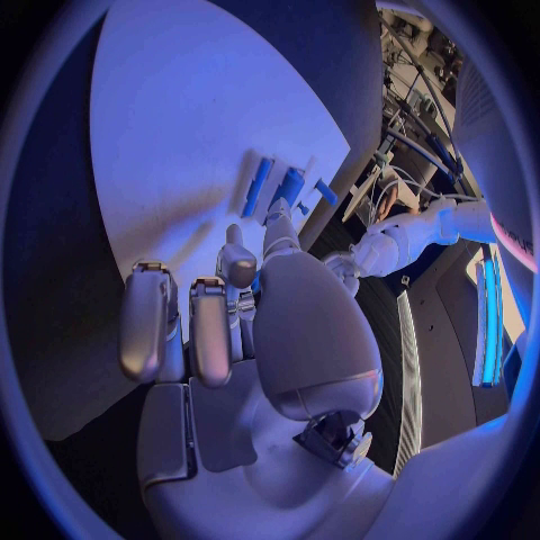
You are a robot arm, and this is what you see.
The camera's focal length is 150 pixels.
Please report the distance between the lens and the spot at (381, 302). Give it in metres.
Depth: 2.002 metres.
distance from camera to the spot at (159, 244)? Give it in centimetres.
The depth is 10.4 centimetres.
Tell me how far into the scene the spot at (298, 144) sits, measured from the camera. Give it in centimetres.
Its depth is about 14.9 centimetres.
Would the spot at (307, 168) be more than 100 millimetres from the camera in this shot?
Yes
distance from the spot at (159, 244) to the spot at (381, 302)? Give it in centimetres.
They're about 275.7 centimetres apart.
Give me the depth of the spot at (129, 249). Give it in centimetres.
About 8.3 centimetres.
